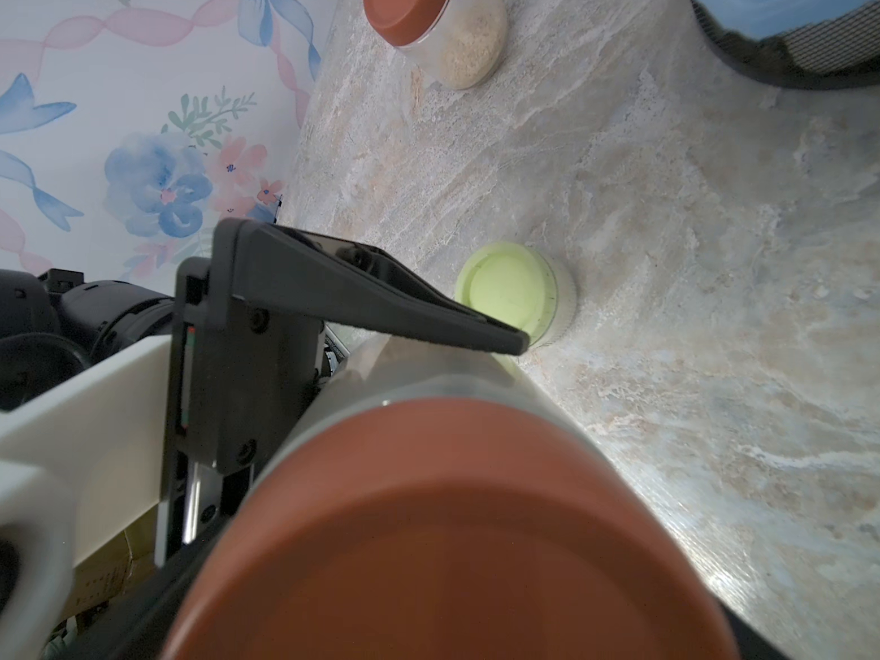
[request] To get the red lid at (404, 6) straight ahead of the gripper, up or down in its camera view?
[reply] up
[request] Estimate the sideways and vertical offset of the jar at (442, 20) from the gripper's line of sight. In cm, please.
[reply] right: 0.9 centimeters, up: 15.5 centimeters
[request] Determine if the red lid at (404, 6) is positioned left of the end effector.
[reply] yes
